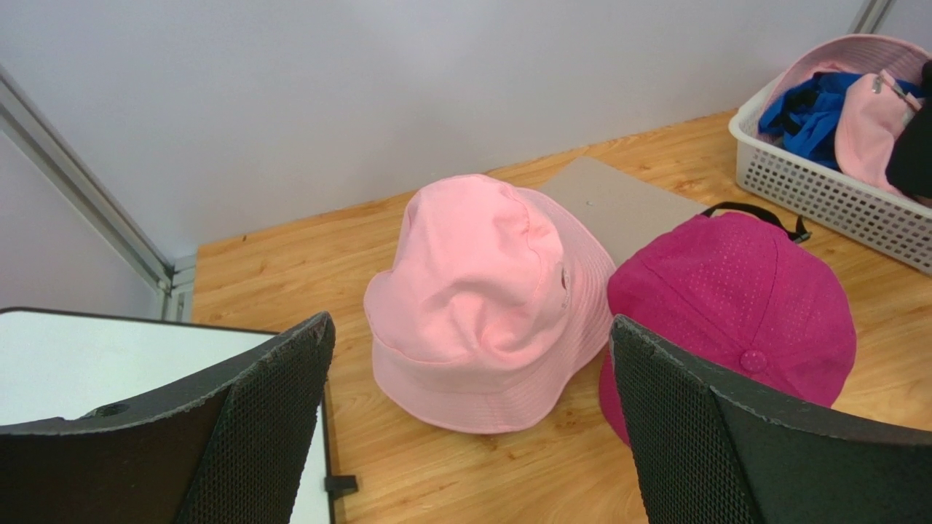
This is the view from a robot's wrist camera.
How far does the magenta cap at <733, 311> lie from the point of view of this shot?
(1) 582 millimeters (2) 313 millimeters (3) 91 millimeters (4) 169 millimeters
(2) 313 millimeters
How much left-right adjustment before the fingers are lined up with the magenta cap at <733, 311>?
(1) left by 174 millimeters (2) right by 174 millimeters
(2) right by 174 millimeters
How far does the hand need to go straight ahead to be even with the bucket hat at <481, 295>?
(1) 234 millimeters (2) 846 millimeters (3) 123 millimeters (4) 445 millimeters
(3) 123 millimeters
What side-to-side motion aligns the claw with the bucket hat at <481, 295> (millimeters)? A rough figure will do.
Right by 6 millimeters.
